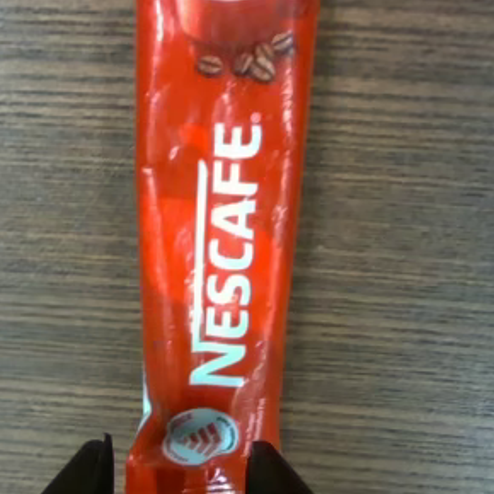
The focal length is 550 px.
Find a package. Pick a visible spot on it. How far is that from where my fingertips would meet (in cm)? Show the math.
Where the fingertips would meet: pixel (177, 467), depth ≈ 9.5 cm
Package: pixel (227, 9), depth ≈ 8.2 cm
Forward = object depth - fingertip depth = 8.2 - 9.5 = -1.3 cm
Right of the fingertips ≈ 0.8 cm
Down from the fingertips ≈ -7.3 cm
Total distance = √(forward² + right² + down²) = √((-1.3)² + 0.8² + (-7.3)²) = 7.5 cm
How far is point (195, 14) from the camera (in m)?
0.083
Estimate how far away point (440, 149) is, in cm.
9.8
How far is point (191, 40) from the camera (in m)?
0.084
